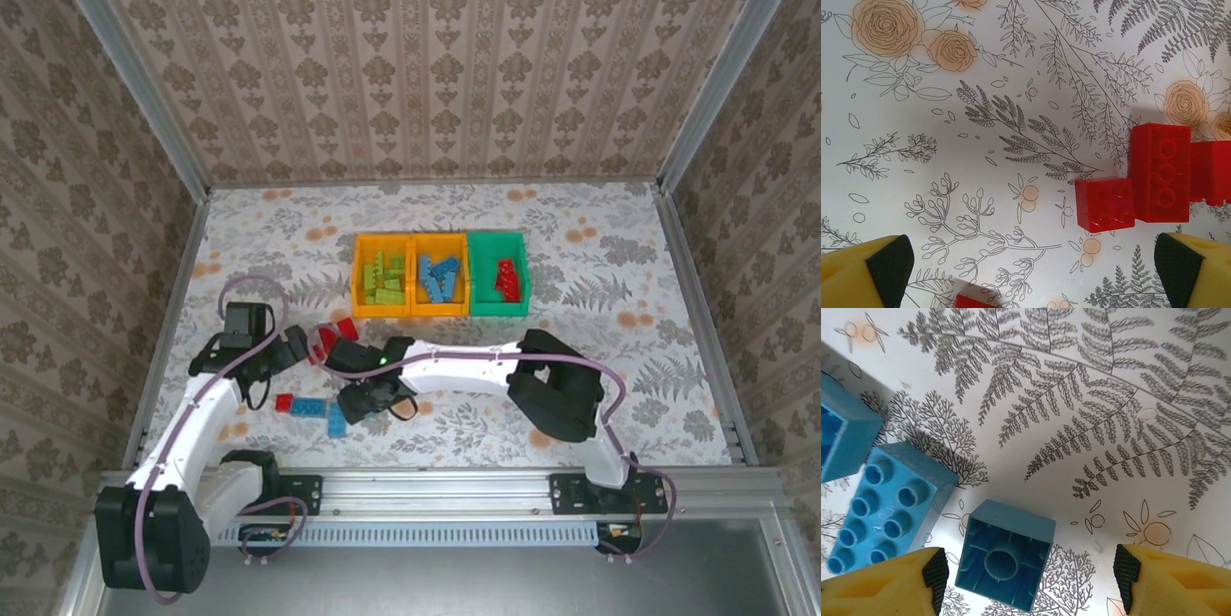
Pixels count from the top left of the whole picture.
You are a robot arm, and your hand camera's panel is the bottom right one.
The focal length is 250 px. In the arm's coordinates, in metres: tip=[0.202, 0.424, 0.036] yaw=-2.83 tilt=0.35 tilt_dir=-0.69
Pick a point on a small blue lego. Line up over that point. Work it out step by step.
Small blue lego: at (1007, 555)
Where the gripper would land: (1032, 554)
Gap right in the picture ~ -0.010 m
Gap up in the picture ~ -0.002 m
Picture right, in the arm's axes = (cos(yaw), sin(yaw)) = (cos(-2.83), sin(-2.83)) = (-0.952, -0.307)
Picture up, in the arm's axes = (-sin(yaw), cos(yaw)) = (0.307, -0.952)
Move = gap right * picture right + gap up * picture up = -0.010 * (-0.952, -0.307) + (-0.002) * (0.307, -0.952) = (0.009, 0.005) m
Goal = tip + move = (0.202, 0.424) + (0.009, 0.005) = (0.211, 0.429) m
Distance to move = sqrt(0.009**2 + 0.005**2) = 0.010 m
Lined up already (within 0.02 m)? 0.010 < 0.02, so yes
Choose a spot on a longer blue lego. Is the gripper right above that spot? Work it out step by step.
Longer blue lego: at (888, 507)
Where the gripper would land: (1032, 554)
Gap right in the picture ~ -0.061 m
Gap up in the picture ~ 0.016 m
Picture right, in the arm's axes = (cos(yaw), sin(yaw)) = (cos(-2.83), sin(-2.83)) = (-0.952, -0.307)
Picture up, in the arm's axes = (-sin(yaw), cos(yaw)) = (0.307, -0.952)
Move = gap right * picture right + gap up * picture up = -0.061 * (-0.952, -0.307) + 0.016 * (0.307, -0.952) = (0.063, 0.003) m
Goal = tip + move = (0.202, 0.424) + (0.063, 0.003) = (0.265, 0.427) m
Distance to move = sqrt(0.063**2 + 0.003**2) = 0.063 m
Lined up (within 0.02 m)? 0.063 >= 0.02, so no
